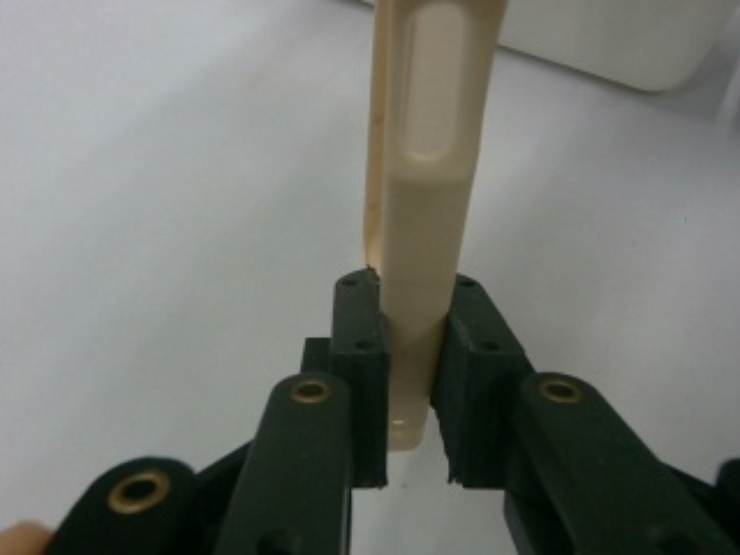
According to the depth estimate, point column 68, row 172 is 0.227 m from the camera.
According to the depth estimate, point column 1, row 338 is 0.180 m from the camera.
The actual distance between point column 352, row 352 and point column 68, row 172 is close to 0.210 m.
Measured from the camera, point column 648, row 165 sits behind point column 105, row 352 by 0.051 m.
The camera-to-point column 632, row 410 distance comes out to 0.167 m.
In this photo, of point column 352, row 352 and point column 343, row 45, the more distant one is point column 343, row 45.
